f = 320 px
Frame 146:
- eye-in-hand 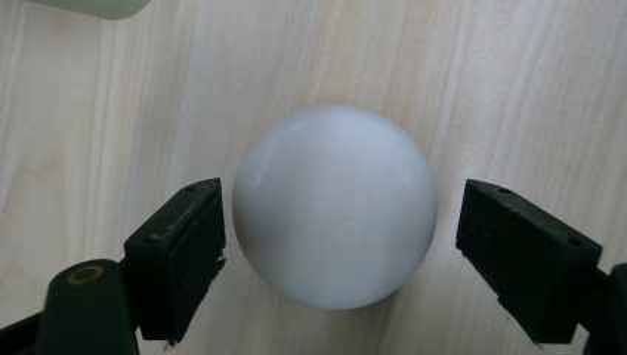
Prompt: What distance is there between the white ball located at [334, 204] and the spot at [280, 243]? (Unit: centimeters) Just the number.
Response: 2.1

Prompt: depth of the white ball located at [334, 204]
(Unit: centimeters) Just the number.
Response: 9.6

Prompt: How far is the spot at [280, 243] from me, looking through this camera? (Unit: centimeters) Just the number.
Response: 9.9

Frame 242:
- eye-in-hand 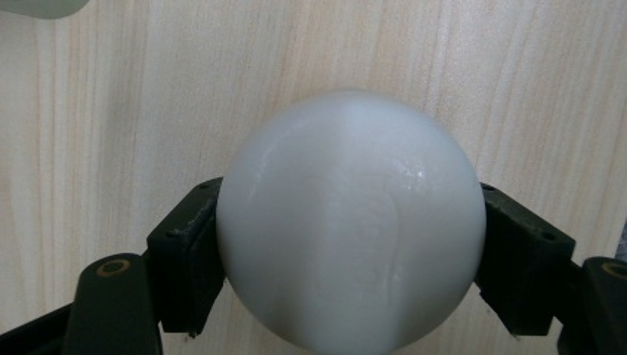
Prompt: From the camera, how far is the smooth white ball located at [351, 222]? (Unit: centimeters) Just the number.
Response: 6.8

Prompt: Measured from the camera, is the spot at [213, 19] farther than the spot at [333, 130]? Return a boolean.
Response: True

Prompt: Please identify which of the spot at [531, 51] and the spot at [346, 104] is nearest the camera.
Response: spot at [346, 104]

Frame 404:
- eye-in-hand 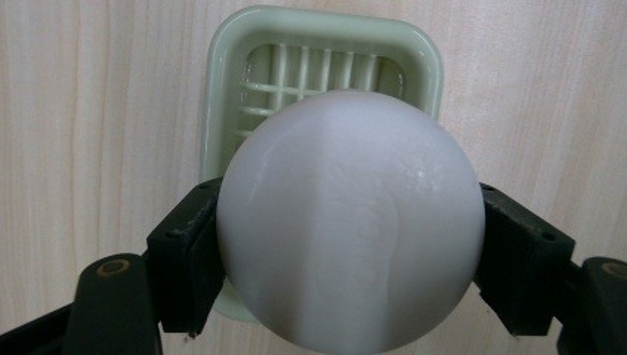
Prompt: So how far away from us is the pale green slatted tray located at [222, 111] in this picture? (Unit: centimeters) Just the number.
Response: 11.8

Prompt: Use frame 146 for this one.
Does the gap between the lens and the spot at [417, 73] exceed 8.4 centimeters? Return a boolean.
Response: True

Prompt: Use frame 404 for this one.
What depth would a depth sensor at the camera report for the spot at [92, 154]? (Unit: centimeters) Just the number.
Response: 15.6

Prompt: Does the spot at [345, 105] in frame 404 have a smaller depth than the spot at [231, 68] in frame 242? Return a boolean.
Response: True

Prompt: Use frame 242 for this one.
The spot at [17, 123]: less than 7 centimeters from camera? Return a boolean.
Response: False

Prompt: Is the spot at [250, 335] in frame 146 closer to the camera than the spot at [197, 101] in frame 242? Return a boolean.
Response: False

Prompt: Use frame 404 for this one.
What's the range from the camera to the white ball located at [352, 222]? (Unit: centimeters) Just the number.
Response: 6.8

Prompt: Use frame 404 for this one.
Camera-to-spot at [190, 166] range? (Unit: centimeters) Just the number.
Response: 15.5

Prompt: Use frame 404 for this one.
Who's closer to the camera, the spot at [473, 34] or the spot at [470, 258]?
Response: spot at [470, 258]

